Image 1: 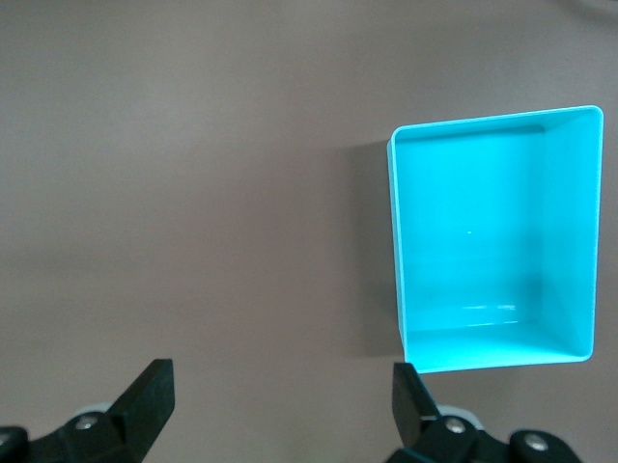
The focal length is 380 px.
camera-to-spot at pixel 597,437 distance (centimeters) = 61
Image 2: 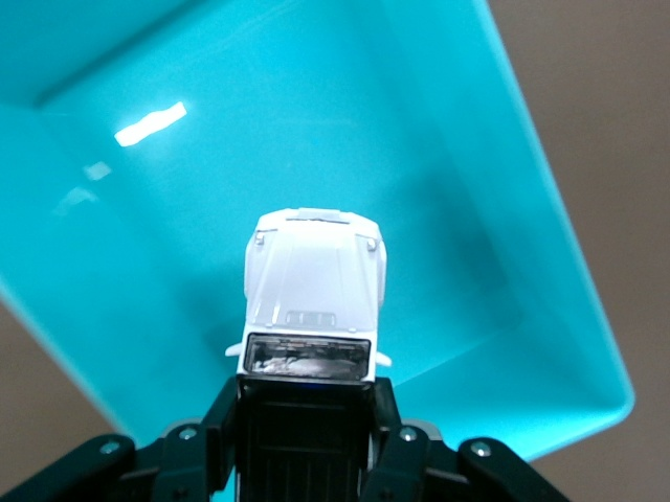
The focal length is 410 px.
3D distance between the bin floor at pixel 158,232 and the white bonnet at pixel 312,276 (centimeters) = 18
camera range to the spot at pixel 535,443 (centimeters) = 22
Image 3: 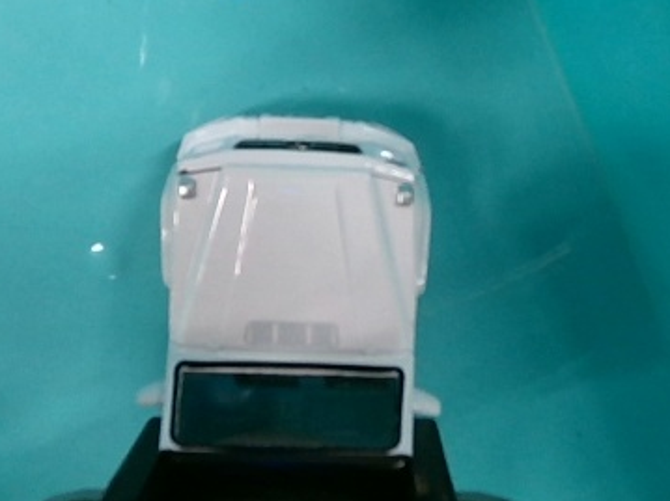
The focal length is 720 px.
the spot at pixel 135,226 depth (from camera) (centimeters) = 16
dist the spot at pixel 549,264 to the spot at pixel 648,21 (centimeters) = 7
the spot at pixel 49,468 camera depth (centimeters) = 18
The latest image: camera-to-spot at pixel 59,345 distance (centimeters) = 17
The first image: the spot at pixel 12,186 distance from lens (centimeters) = 57
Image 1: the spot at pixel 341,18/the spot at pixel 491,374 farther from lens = spot at pixel 491,374
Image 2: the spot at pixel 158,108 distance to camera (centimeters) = 26
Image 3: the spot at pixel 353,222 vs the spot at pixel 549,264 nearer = spot at pixel 353,222
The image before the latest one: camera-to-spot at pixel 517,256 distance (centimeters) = 26
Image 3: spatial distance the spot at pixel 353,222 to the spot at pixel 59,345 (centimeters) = 8
